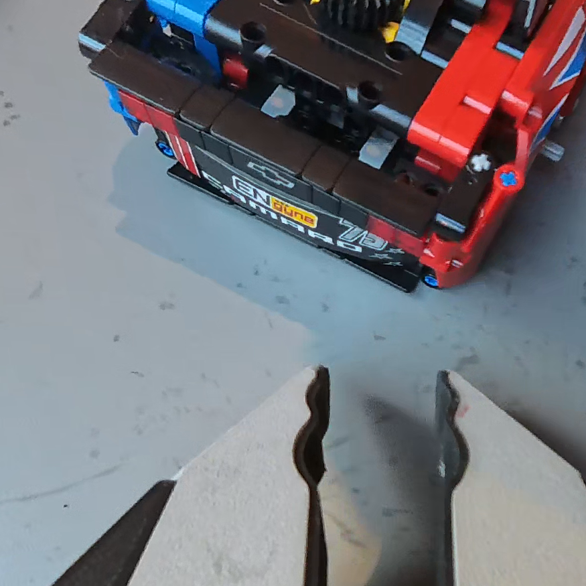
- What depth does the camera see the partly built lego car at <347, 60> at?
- 6.0 inches
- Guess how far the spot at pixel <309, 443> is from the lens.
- 4.0 inches
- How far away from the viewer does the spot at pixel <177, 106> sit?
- 5.9 inches
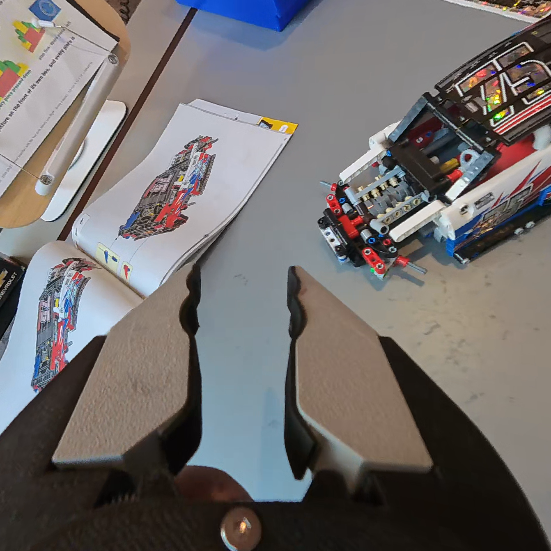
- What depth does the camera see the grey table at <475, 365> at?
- 9.5 inches
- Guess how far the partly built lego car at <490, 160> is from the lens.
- 9.0 inches
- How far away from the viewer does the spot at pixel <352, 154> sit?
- 13.7 inches
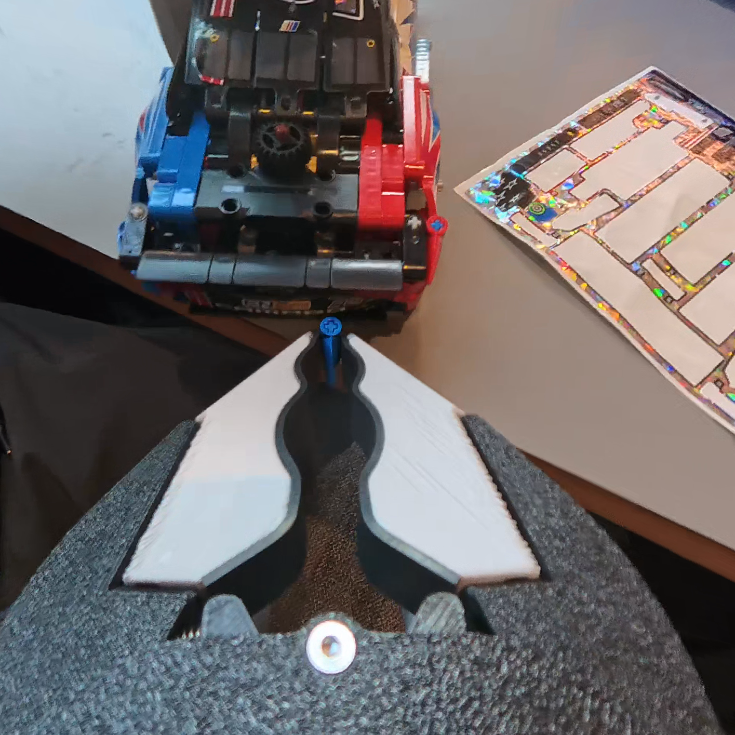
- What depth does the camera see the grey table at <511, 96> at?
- 9.9 inches
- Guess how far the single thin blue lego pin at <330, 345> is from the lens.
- 5.4 inches
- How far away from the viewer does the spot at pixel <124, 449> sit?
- 9.7 inches
